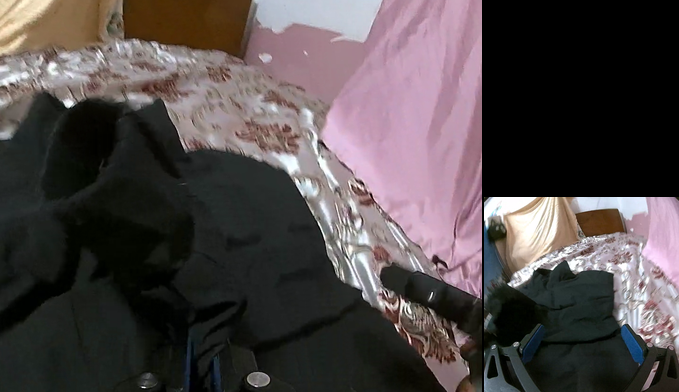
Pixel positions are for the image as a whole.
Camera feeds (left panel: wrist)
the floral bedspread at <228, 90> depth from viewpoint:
850 millimeters.
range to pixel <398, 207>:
582 millimeters.
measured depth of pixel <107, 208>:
158 millimeters.
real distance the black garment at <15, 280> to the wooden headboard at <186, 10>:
1600 millimeters.
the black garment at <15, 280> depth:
136 millimeters.
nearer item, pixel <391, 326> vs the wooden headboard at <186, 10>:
Pixel <391, 326>.
